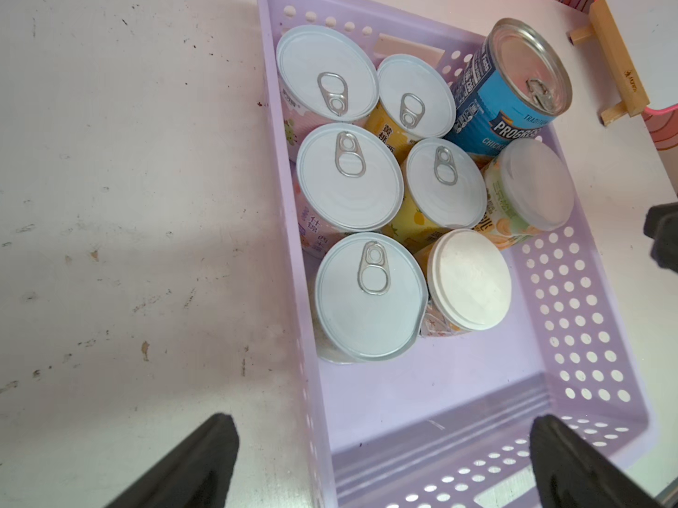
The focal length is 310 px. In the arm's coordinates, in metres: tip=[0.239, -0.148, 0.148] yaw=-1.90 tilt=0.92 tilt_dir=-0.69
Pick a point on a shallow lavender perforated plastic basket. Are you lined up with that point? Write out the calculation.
Shallow lavender perforated plastic basket: at (581, 320)
Spot straight below the gripper: (298, 406)
Offset right in the image ≈ 0.232 m
Offset up in the image ≈ 0.062 m
Image right, in the arm's axes = (cos(yaw), sin(yaw)) = (cos(-1.90), sin(-1.90)) = (-0.323, -0.946)
Image up, in the arm's axes = (-sin(yaw), cos(yaw)) = (0.946, -0.323)
Move = offset right * image right + offset up * image up = 0.232 * (-0.323, -0.946) + 0.062 * (0.946, -0.323) = (-0.016, -0.239) m
Goal = tip + move = (0.239, -0.148) + (-0.016, -0.239) = (0.223, -0.387) m
Distance to move = sqrt((-0.016)^2 + (-0.239)^2) = 0.240 m
Lined up (within 0.02 m)? 0.240 >= 0.02, so no
